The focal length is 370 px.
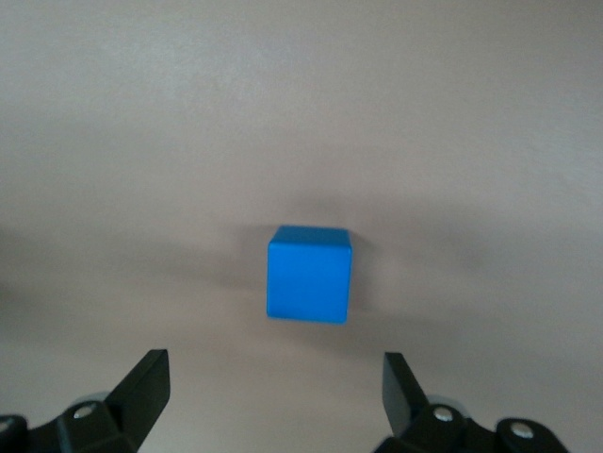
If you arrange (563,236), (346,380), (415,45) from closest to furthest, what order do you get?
(415,45) → (563,236) → (346,380)

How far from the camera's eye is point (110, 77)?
0.247m

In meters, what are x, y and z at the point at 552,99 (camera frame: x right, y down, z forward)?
(0.161, -0.083, 0.233)

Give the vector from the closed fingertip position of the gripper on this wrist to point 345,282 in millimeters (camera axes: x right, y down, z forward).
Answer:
(36, -27, 55)

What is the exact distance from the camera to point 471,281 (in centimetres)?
26.4

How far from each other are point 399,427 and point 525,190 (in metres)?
0.196

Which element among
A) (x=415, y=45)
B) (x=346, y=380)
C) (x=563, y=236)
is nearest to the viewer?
(x=415, y=45)

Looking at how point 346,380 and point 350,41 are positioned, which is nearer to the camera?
point 350,41

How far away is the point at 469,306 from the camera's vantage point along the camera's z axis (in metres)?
0.268

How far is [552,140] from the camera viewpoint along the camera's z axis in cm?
23.9

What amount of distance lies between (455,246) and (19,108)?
324mm

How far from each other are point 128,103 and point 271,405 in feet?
0.836

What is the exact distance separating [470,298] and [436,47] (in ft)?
0.573

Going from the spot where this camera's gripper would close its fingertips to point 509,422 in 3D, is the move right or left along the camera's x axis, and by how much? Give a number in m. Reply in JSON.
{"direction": "right", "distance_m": 0.068}

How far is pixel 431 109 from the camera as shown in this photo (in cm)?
23.9

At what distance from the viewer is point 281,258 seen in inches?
8.59

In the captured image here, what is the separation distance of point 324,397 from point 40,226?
259 mm

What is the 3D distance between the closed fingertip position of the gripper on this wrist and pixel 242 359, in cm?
13.9

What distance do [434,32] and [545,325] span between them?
0.221m

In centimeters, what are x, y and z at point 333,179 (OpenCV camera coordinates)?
(2.0, -3.3, 25.3)

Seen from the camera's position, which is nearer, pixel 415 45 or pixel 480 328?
pixel 415 45

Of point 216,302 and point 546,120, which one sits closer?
point 546,120

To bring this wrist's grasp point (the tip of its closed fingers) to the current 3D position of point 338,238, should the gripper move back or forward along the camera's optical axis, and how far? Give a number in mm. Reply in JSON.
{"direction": "forward", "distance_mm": 72}

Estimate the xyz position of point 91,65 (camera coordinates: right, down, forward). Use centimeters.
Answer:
(-14.4, -11.0, 24.6)

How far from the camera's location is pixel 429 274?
0.265m

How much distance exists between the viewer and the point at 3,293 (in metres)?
0.289

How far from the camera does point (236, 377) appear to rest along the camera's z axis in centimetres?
29.4
